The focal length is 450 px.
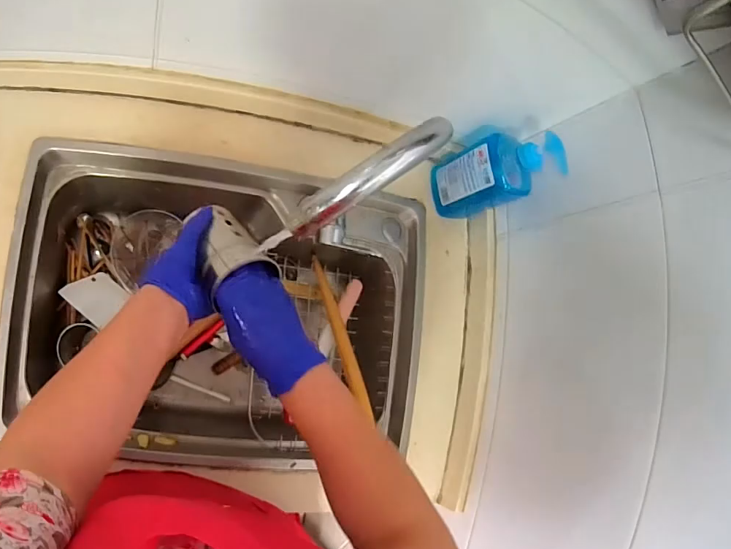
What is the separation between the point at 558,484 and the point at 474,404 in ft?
0.696

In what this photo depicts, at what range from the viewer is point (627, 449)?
0.460m

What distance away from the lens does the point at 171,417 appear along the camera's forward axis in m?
0.694

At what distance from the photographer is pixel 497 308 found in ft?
2.380

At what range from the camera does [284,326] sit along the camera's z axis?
43.2 centimetres

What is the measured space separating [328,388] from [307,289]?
0.362m

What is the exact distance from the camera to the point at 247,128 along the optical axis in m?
0.641

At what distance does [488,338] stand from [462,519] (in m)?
0.295

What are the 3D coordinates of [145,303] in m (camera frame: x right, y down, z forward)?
(-0.200, 0.026, 0.376)

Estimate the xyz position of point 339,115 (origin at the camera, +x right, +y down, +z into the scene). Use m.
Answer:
(-0.029, -0.240, 0.659)

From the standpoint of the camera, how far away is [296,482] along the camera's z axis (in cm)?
58.2

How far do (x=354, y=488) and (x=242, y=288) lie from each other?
21.4 cm

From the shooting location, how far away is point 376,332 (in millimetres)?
733

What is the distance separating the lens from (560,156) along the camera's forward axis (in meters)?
0.571

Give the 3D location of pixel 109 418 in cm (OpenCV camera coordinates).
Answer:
(-19.6, 11.4, 29.7)

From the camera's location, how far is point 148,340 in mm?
356
